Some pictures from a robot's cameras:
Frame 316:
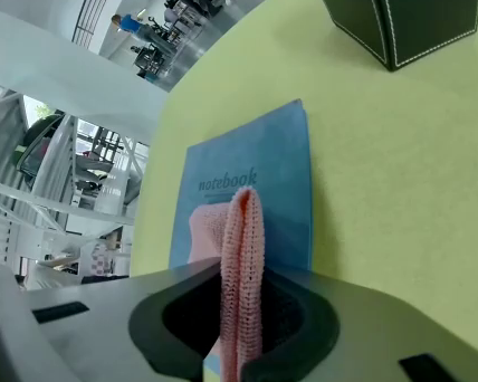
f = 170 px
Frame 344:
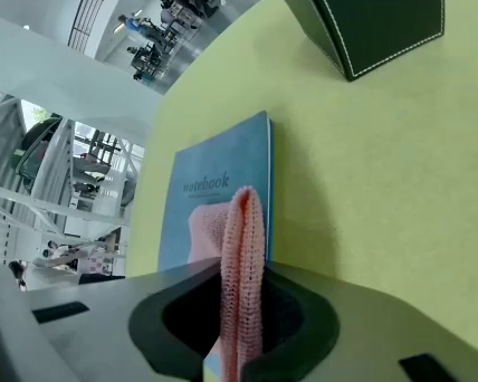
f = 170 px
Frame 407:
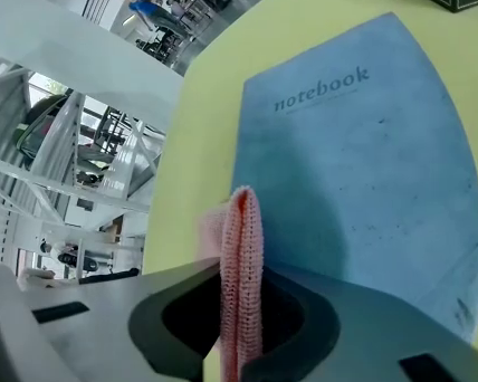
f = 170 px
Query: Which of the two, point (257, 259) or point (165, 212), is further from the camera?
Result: Of the two, point (257, 259) and point (165, 212), the farther is point (165, 212).
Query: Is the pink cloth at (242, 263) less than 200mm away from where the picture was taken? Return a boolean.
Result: true
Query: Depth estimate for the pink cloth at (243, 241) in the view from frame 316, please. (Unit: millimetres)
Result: The distance between the camera and the pink cloth at (243, 241) in the view from frame 316 comes out to 88mm.
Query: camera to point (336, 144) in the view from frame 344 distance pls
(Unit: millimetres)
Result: The depth at point (336, 144) in the view from frame 344 is 92mm.
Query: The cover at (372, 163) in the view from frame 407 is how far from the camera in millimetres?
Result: Measured from the camera, the cover at (372, 163) in the view from frame 407 is 71mm away.
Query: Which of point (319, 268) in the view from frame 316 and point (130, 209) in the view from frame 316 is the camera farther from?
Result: Of point (319, 268) in the view from frame 316 and point (130, 209) in the view from frame 316, the more remote from the camera is point (130, 209) in the view from frame 316.
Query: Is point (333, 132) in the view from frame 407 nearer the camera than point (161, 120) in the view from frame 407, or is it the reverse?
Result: Depth-wise, of point (333, 132) in the view from frame 407 and point (161, 120) in the view from frame 407, the nearer is point (333, 132) in the view from frame 407.
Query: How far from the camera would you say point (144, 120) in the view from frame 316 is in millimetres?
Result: Point (144, 120) in the view from frame 316 is at a depth of 713mm.
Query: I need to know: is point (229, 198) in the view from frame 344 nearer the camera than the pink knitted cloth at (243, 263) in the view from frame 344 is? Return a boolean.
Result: false
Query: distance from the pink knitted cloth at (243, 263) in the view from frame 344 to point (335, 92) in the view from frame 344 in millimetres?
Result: The real-world distance between the pink knitted cloth at (243, 263) in the view from frame 344 and point (335, 92) in the view from frame 344 is approximately 122mm.
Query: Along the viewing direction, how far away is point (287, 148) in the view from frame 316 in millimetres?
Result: Seen from the camera, point (287, 148) in the view from frame 316 lies at a depth of 104mm.
